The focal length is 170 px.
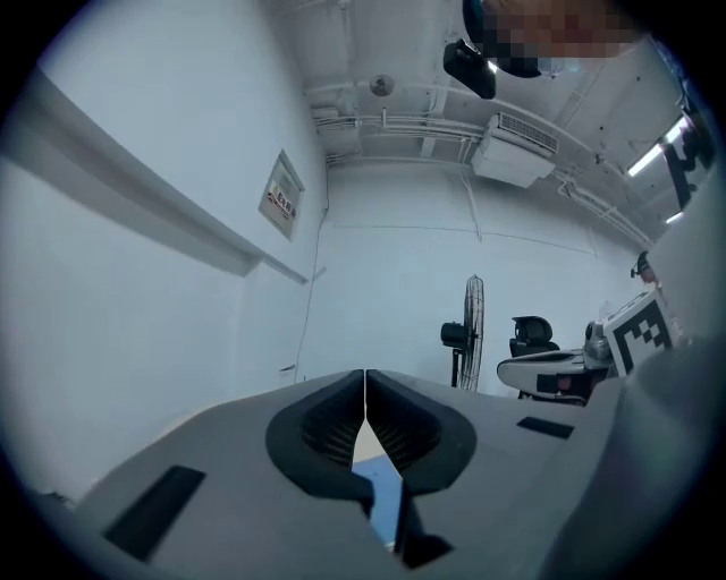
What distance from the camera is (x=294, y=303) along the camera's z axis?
4.931 ft

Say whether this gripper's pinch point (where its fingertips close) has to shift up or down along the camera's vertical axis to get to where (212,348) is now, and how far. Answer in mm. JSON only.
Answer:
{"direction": "down", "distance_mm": 279}

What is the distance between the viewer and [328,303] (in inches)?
68.44

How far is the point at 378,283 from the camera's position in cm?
172.9

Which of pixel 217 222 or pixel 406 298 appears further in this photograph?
pixel 406 298

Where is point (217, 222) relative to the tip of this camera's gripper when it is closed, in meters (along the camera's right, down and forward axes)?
(-0.675, -0.361, 0.515)

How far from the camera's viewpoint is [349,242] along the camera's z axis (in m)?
1.842

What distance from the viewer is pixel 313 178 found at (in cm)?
158.5

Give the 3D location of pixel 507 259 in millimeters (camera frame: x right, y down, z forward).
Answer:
(1718, -340, 1641)

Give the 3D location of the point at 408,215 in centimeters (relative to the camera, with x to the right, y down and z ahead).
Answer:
(54.6, -84.3, 184.4)

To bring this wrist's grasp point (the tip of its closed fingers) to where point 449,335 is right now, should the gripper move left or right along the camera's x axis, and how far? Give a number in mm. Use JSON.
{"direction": "right", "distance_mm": 587}

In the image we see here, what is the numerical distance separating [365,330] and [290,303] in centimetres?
75.2

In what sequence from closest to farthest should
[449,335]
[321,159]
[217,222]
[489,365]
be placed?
[217,222] < [449,335] < [489,365] < [321,159]

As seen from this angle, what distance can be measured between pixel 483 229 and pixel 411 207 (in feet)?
3.020

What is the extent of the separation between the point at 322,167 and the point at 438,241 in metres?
1.625

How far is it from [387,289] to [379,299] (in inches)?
5.18

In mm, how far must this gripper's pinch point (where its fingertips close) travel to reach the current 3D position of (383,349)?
1603

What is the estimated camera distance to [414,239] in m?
1.785

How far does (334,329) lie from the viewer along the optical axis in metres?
1.684

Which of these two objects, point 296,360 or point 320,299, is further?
point 320,299

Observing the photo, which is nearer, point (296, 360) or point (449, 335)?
point (449, 335)

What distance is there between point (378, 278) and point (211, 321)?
1429 millimetres

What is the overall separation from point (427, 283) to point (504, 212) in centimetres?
154.0

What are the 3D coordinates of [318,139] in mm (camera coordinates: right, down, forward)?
(-490, -1694, 1546)

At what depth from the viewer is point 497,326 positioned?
1.524m

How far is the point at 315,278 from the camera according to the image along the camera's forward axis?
180.0 cm

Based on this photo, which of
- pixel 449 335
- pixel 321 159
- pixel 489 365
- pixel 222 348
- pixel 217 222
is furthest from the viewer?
pixel 321 159
